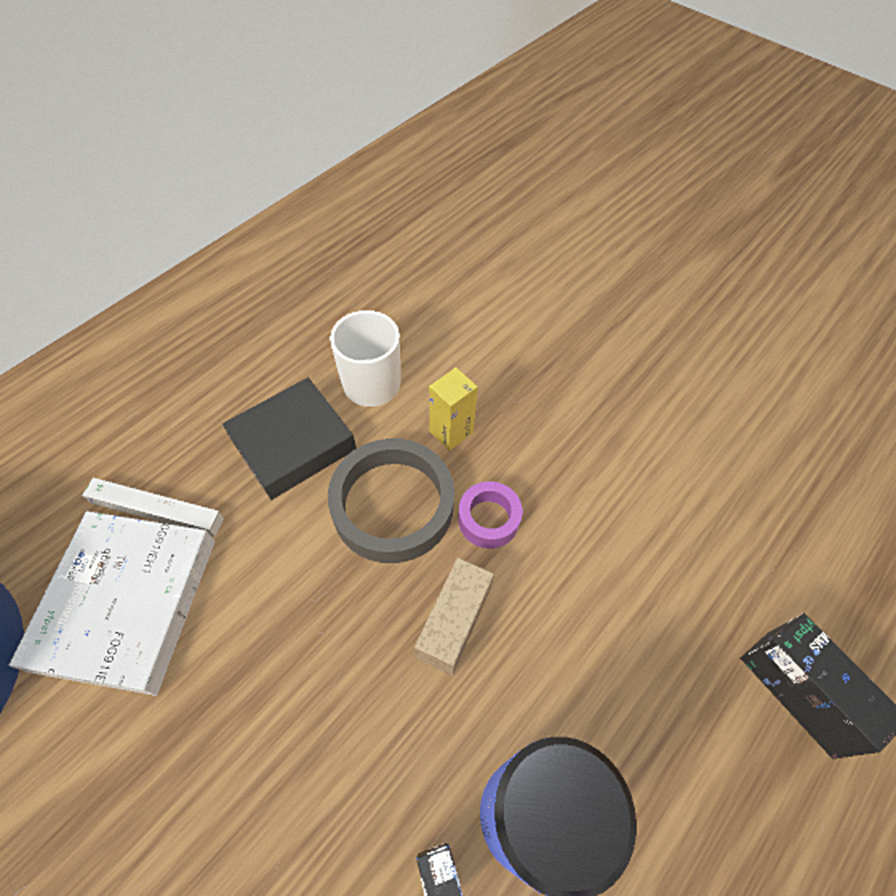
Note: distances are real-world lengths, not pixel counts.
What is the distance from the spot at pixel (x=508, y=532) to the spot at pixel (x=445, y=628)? 3.6 inches
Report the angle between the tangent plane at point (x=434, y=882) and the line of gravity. 90°
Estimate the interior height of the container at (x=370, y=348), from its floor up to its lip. 2.3 inches
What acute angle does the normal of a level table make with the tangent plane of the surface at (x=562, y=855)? 90°
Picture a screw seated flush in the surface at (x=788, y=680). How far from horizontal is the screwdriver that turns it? 0°
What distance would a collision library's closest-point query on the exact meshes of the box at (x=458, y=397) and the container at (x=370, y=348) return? 1.8 inches
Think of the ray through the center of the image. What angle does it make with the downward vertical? 31°
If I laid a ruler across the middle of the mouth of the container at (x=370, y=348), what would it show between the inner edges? 2.0 inches
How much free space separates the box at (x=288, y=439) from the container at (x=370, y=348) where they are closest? 0.8 inches
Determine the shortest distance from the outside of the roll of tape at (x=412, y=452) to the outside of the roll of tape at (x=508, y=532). 0.2 inches
